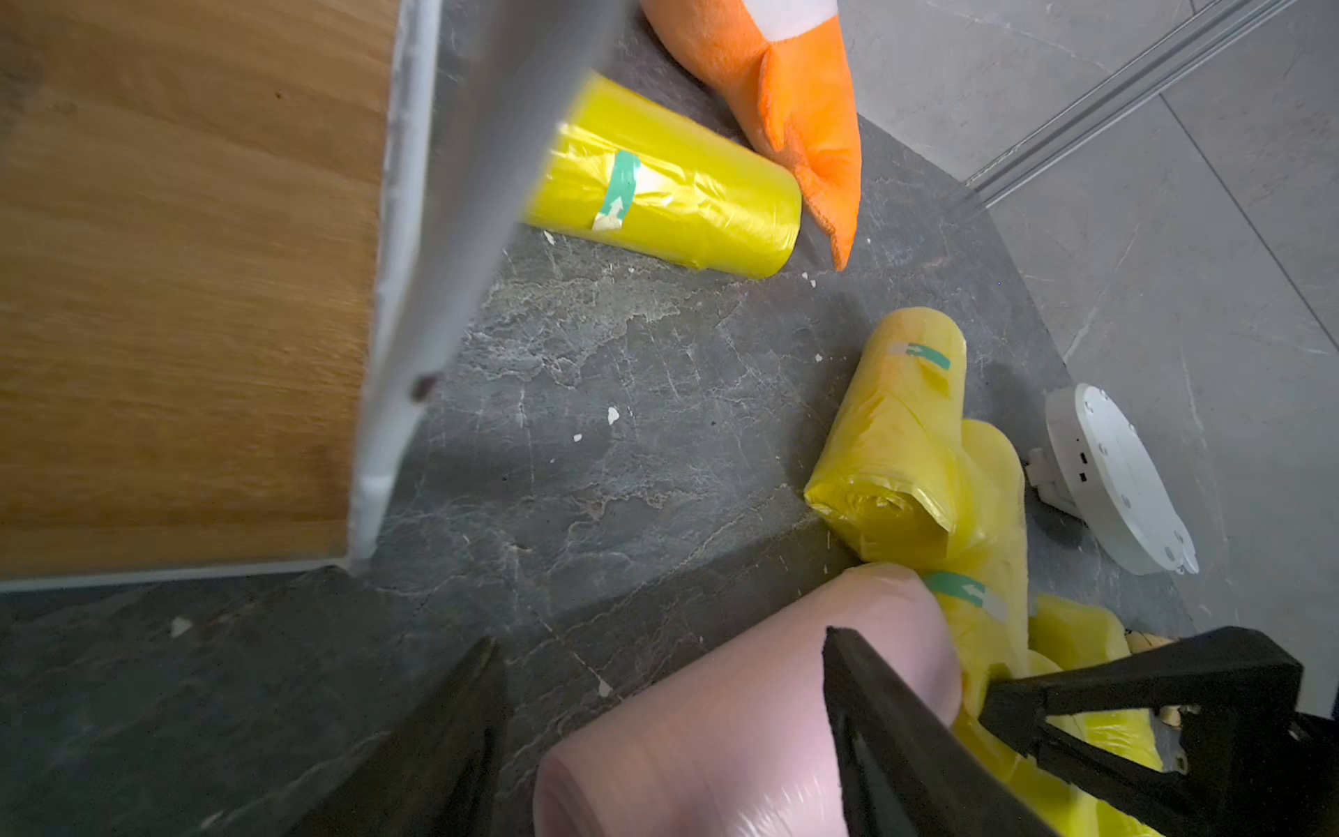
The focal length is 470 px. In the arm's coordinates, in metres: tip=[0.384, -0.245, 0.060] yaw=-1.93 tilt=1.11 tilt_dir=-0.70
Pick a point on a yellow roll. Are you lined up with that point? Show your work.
Yellow roll: at (648, 184)
Where the gripper would land, going straight down: (577, 673)
Gap right in the image: about -0.007 m (as if seen from straight overhead; perspective puts the point's pixel right of the landing spot)
Gap up in the image: about 0.139 m
Image right, in the arm's axes = (cos(yaw), sin(yaw)) = (cos(-1.93), sin(-1.93)) = (-0.352, -0.936)
Image up, in the arm's axes = (-sin(yaw), cos(yaw)) = (0.936, -0.352)
Move = gap right * image right + gap up * image up = -0.007 * (-0.352, -0.936) + 0.139 * (0.936, -0.352) = (0.133, -0.042) m
New position = tip + move = (0.384, -0.245) + (0.133, -0.042) = (0.517, -0.287) m
Length of the move = sqrt(0.133^2 + (-0.042)^2) = 0.139 m
Lined up (within 0.02 m)? 0.139 >= 0.02, so no
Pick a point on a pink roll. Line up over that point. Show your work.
Pink roll: at (708, 757)
Where the gripper would land, going straight down: (577, 673)
Gap right in the image: about 0.015 m
Gap up in the image: about -0.016 m
Image right, in the arm's axes = (cos(yaw), sin(yaw)) = (cos(-1.93), sin(-1.93)) = (-0.352, -0.936)
Image up, in the arm's axes = (-sin(yaw), cos(yaw)) = (0.936, -0.352)
Move = gap right * image right + gap up * image up = 0.015 * (-0.352, -0.936) + (-0.016) * (0.936, -0.352) = (-0.020, -0.008) m
New position = tip + move = (0.384, -0.245) + (-0.020, -0.008) = (0.364, -0.253) m
Length of the move = sqrt((-0.020)^2 + (-0.008)^2) = 0.022 m
Lined up before moving (within 0.02 m)? 0.022 >= 0.02, so no
